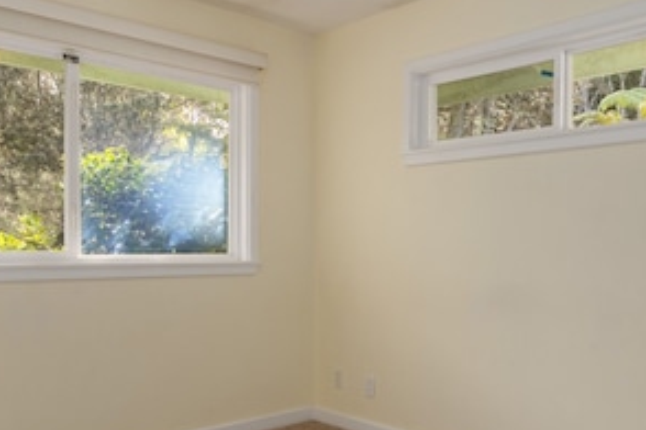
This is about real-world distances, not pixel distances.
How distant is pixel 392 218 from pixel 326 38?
1.28 m

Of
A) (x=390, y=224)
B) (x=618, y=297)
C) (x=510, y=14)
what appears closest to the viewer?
(x=618, y=297)

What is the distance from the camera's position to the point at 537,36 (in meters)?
2.92

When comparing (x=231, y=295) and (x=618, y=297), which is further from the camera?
(x=231, y=295)

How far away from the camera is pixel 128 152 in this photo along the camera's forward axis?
12.2ft

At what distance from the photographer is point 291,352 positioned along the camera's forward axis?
4116 mm

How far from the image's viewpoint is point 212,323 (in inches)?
151

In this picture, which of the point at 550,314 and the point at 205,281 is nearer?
the point at 550,314

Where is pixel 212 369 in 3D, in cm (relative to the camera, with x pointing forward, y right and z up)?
(381, -58, -87)

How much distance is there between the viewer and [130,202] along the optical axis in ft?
12.2

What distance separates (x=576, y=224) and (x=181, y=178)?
2.20 meters

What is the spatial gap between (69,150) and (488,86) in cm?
206

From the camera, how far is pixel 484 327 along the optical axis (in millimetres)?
3119

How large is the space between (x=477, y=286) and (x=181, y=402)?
5.65ft

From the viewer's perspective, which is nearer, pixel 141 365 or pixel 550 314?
pixel 550 314

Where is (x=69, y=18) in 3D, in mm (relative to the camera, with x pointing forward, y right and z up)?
(3415, -1122, 893)

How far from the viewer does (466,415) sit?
126 inches

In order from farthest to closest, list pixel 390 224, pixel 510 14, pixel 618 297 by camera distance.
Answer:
pixel 390 224 → pixel 510 14 → pixel 618 297

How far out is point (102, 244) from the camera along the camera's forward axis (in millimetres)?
3609

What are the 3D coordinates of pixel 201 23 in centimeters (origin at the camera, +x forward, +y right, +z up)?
(384, -62, 103)

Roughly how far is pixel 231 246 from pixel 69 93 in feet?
3.72

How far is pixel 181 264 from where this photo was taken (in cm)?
374

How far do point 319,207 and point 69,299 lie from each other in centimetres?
149
